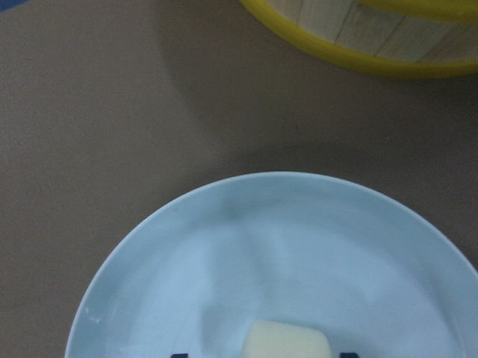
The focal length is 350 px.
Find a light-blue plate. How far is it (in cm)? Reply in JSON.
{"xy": [311, 250], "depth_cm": 15.9}
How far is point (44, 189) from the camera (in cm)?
17.6
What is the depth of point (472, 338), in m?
0.14
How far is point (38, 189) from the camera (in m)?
0.18
